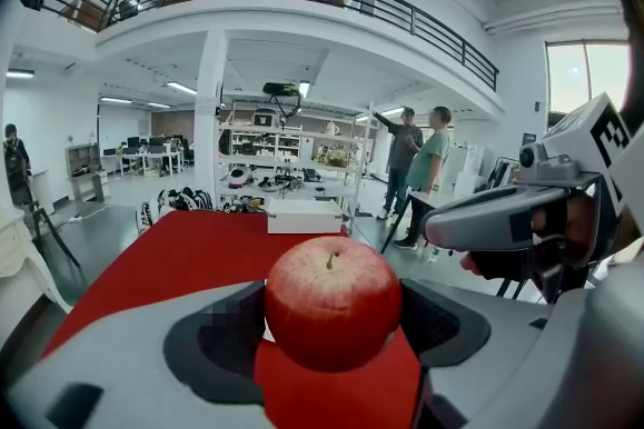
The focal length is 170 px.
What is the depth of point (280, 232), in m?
0.537
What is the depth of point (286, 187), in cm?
228.5
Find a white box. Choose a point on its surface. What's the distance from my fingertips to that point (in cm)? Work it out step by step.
Where the fingertips would meet: pixel (344, 277), depth ≈ 11.0 cm
White box: pixel (289, 217), depth ≈ 52.6 cm
Ahead = object depth - fingertip depth = 52.6 - 11.0 = 41.6 cm
Right of the fingertips ≈ -14.5 cm
Down from the fingertips ≈ 0.1 cm
Distance = √(ahead² + right² + down²) = √(41.6² + (-14.5)² + 0.1²) = 44.1 cm
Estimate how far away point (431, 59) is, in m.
1.934
